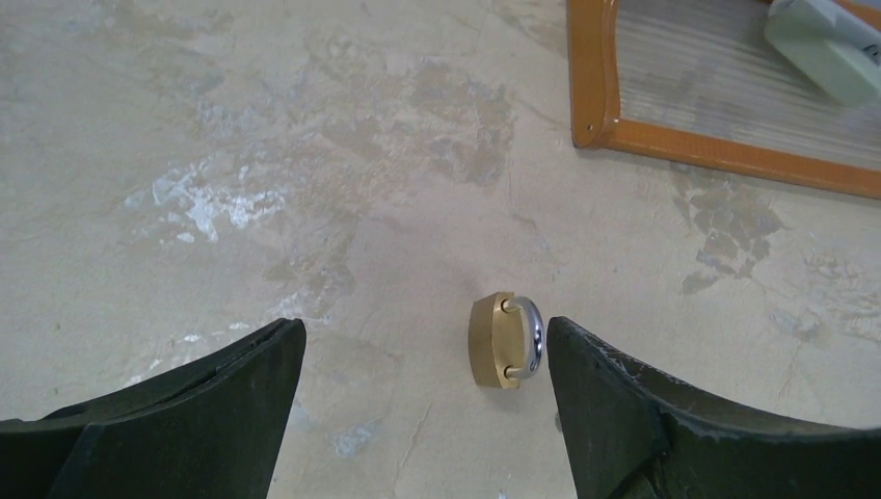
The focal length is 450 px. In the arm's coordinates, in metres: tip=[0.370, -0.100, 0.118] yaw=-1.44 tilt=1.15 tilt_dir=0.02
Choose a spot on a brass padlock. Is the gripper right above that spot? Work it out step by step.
Brass padlock: pixel (506, 345)
Going straight down, the gripper lands at: (385, 354)
Gap right in the image ≈ 0.055 m
Gap up in the image ≈ 0.002 m
Image right, in the arm's axes = (cos(yaw), sin(yaw)) = (cos(-1.44), sin(-1.44)) = (0.130, -0.991)
Image up, in the arm's axes = (-sin(yaw), cos(yaw)) = (0.991, 0.130)
Move = gap right × image right + gap up × image up = 0.055 × (0.130, -0.991) + 0.002 × (0.991, 0.130) = (0.009, -0.054) m
Target = tip + move = (0.370, -0.100) + (0.009, -0.054) = (0.379, -0.154) m
Length of the move = √(0.009² + (-0.054)²) = 0.055 m
Lined up (within 0.02 m)? 0.055 ≥ 0.02, so no
